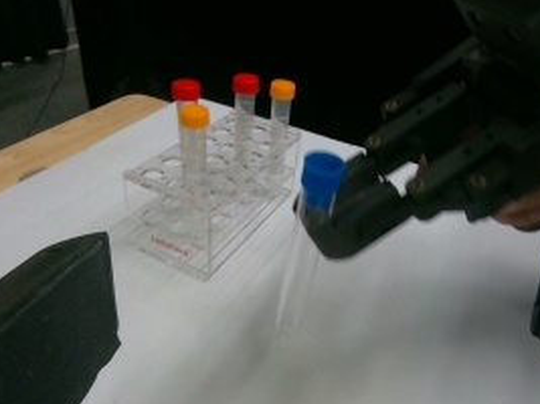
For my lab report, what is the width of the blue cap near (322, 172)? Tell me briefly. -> Edge to edge, the blue cap near (322, 172) spans 1.6 cm.
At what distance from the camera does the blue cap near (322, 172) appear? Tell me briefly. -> The distance from the camera to the blue cap near (322, 172) is 16.9 cm.
